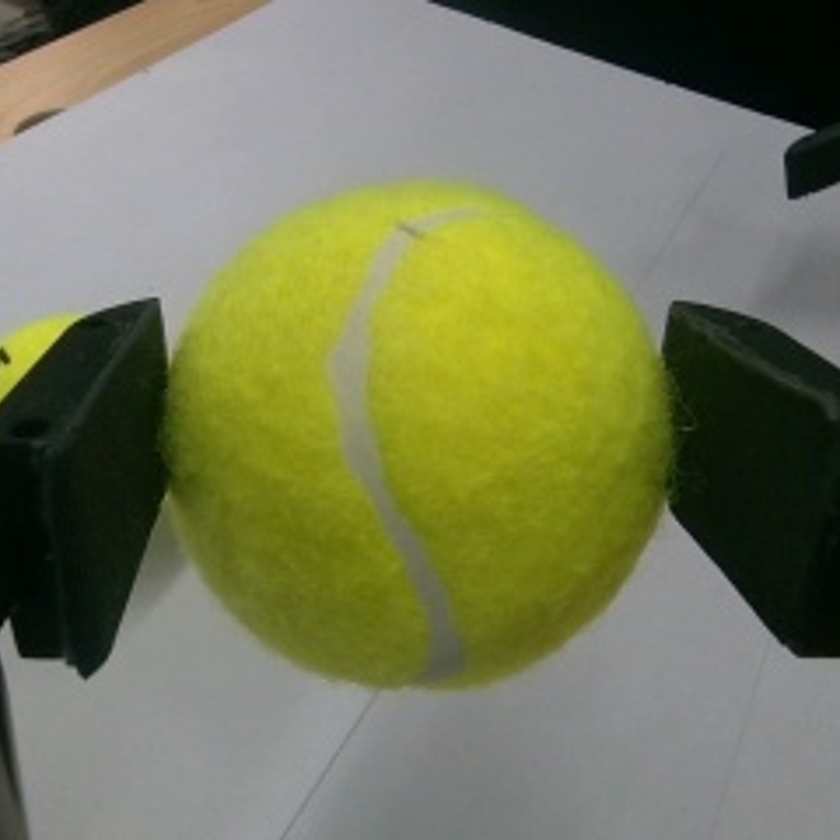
The range from the camera to the yellow tennis ball near [418, 435] is 8.5 cm.
A gripper closing on the yellow tennis ball near [418, 435] needs an opening of about 6.6 cm.
